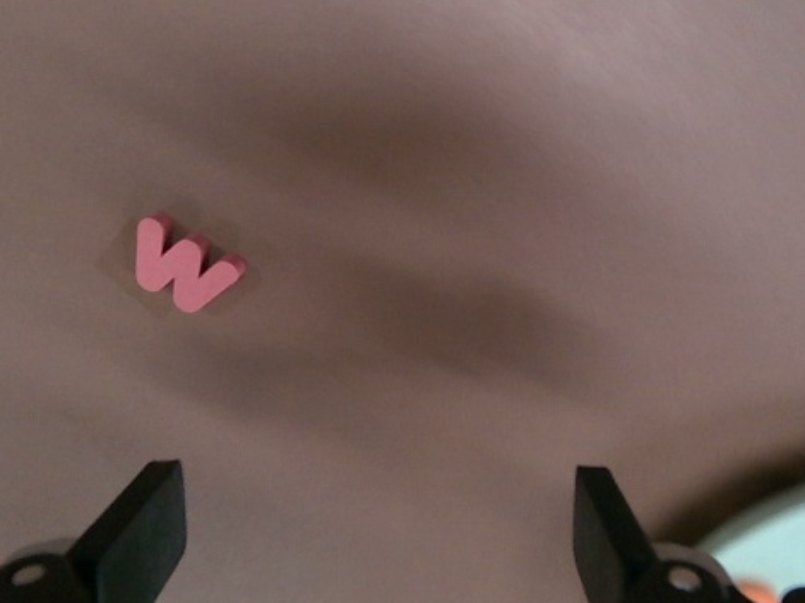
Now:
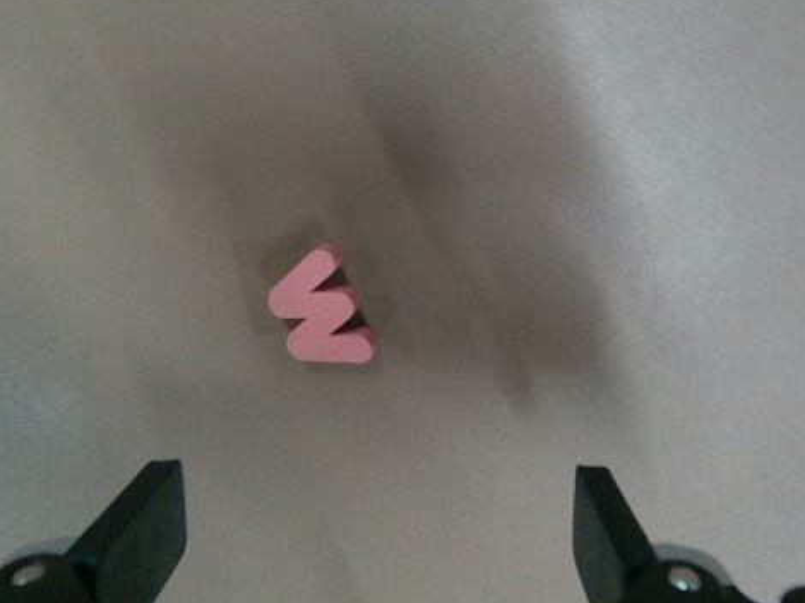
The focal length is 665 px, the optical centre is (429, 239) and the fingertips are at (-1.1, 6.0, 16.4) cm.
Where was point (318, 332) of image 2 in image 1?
[190, 283]
